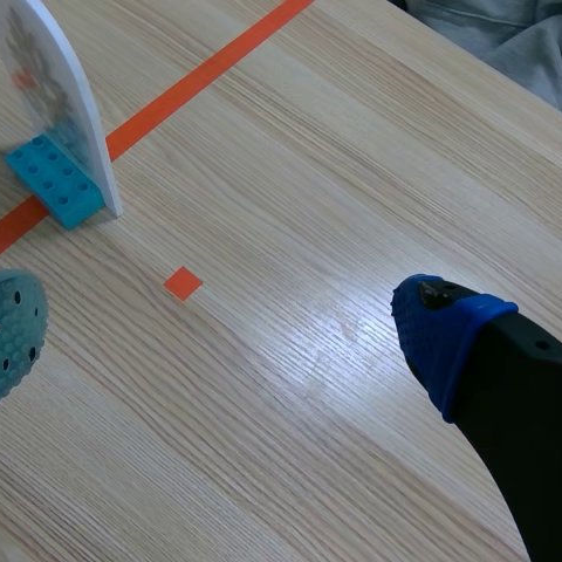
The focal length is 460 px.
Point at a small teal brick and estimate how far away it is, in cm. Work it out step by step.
Position in the image: (72, 198)
Endpoints: (25, 146), (88, 216)
Size in pixels = sqrt((88 - 25)^2 + (216 - 146)^2) = 94 px
Real size ≈ 6.6 cm
Depth = focal length * real size / size in pixels = 460 * 6.6 / 94 = 32.3 cm
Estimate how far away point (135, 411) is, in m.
0.282
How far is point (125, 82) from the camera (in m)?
0.380
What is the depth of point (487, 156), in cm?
42.2
